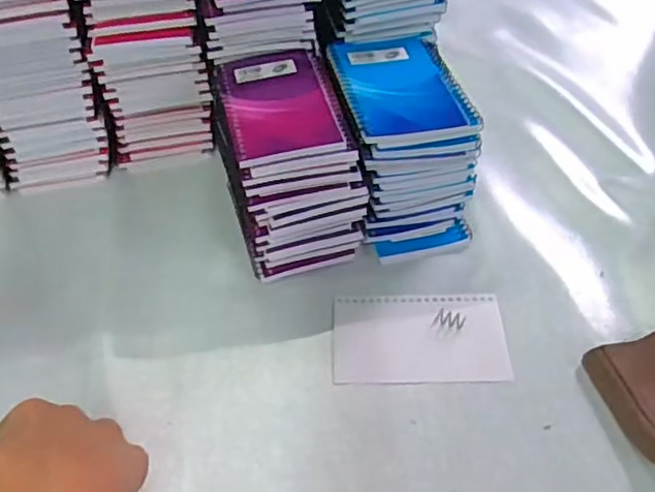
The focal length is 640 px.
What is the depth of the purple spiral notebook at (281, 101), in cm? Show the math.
Endpoints: (225, 120), (333, 95)
Real span ≈ 8.8 cm
Apparent span = √((333 - 225)² + (120 - 95)²) = 111 px
Distance from the camera = focal length · real span / apparent span = 640 · 8.8 / 111 = 50.7 cm
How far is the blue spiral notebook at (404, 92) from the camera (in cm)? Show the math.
Endpoints: (328, 47), (481, 126)
Real span ≈ 14.0 cm
Apparent span = √((481 - 328)² + (126 - 47)²) = 172 px
Distance from the camera = focal length · real span / apparent span = 640 · 14.0 / 172 = 52.1 cm
